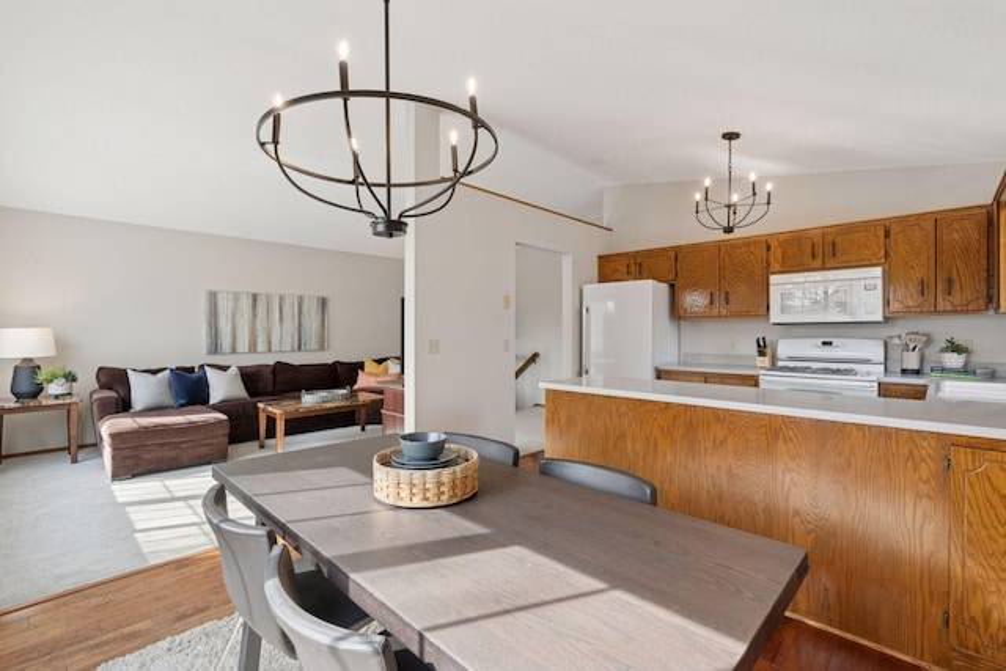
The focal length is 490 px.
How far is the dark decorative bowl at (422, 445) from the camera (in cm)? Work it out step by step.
Endpoints: (399, 444), (446, 444)
Real size ≈ 14.4 cm
Apparent size = 446 − 399 = 47 px
Distance from the camera = focal length × real size / apparent size = 490 × 14.4 / 47 = 150.1 cm
